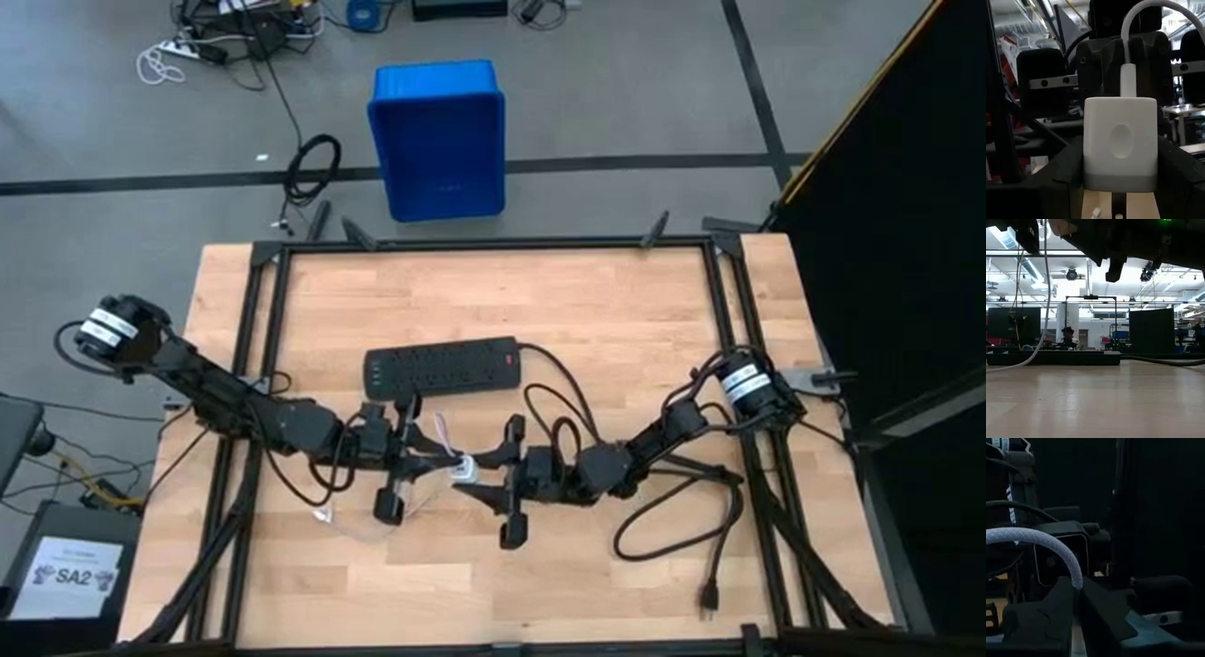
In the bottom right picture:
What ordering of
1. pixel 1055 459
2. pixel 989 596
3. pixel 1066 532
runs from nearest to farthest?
pixel 1066 532 → pixel 989 596 → pixel 1055 459

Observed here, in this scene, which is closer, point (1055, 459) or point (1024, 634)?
point (1024, 634)

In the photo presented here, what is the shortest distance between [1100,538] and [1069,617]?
5.61 inches

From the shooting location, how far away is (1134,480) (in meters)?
0.618

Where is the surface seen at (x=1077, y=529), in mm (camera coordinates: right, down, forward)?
(-14, -14, 196)

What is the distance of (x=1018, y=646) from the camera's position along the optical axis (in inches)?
1.32

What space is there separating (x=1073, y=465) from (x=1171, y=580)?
0.867m

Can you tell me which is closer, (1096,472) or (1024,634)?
(1024,634)

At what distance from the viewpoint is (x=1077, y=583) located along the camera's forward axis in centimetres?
9.6

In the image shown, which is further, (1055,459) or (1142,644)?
(1055,459)

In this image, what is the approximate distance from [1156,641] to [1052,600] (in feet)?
0.112

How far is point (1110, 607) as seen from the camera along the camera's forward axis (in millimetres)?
77

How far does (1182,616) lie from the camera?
205 millimetres

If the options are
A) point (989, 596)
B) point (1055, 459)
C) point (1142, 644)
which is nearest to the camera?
point (1142, 644)

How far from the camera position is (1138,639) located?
6.0 centimetres

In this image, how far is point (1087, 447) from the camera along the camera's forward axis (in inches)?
39.07

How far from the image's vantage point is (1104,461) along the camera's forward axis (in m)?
1.018

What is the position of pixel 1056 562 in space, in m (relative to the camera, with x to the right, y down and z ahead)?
(-0.030, 0.012, 0.191)

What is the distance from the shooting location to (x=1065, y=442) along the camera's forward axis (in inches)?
38.00

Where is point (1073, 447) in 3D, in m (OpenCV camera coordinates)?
(-0.087, -0.394, 0.977)

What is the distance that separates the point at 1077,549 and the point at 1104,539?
26 mm

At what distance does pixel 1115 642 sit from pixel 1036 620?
0.021m
